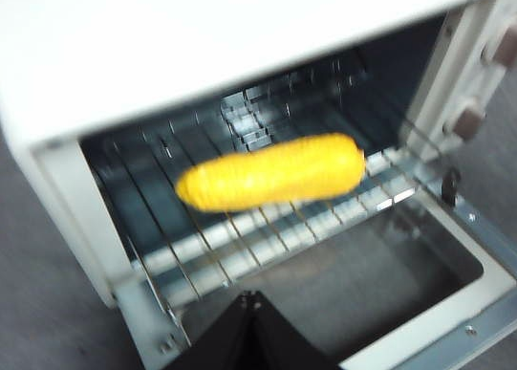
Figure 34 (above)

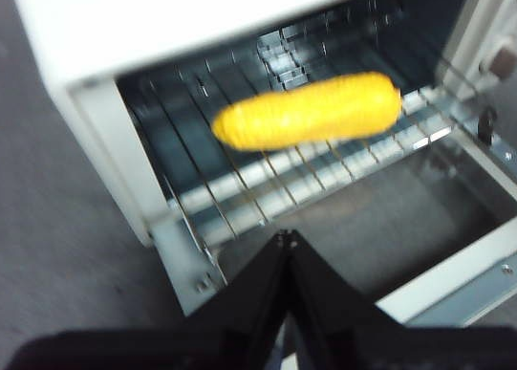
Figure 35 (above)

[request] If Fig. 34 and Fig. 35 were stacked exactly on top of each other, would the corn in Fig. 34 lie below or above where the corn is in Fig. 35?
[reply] below
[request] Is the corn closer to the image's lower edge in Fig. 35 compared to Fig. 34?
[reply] no
